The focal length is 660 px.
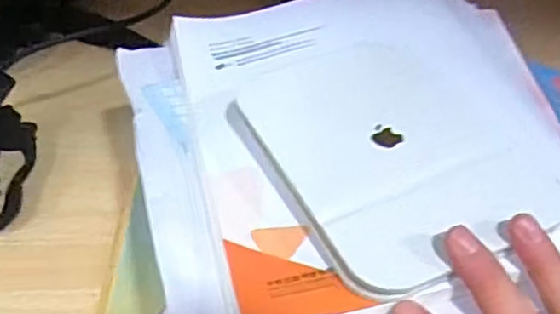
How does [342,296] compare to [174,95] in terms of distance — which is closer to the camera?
[342,296]

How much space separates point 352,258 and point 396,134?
0.258 ft

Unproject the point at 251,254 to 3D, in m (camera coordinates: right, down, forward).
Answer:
(-0.012, 0.044, 0.293)

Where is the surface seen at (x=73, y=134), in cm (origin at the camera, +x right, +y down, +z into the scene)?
(-16.2, -1.8, 51.8)

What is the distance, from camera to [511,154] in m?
0.321

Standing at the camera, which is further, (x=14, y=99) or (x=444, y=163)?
(x=14, y=99)

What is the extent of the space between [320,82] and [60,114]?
264 millimetres

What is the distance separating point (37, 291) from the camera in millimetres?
402

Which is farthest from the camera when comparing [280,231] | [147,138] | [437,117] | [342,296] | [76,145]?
[76,145]

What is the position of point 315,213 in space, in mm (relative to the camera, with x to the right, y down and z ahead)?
(16, 25, 292)

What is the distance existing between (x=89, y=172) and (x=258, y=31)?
165 millimetres

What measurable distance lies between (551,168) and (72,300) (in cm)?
28.1

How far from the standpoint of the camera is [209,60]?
419mm

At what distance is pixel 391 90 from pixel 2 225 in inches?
10.70

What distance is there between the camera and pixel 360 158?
31.6cm

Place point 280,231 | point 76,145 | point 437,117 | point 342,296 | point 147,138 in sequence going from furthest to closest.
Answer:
point 76,145, point 147,138, point 437,117, point 280,231, point 342,296

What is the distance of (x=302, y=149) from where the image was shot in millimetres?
323

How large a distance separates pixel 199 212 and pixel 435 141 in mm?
122

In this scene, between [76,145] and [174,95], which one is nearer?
[174,95]

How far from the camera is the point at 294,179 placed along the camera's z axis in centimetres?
30.8

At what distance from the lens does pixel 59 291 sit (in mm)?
402

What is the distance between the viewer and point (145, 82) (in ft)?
1.380

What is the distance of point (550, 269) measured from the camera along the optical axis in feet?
0.873
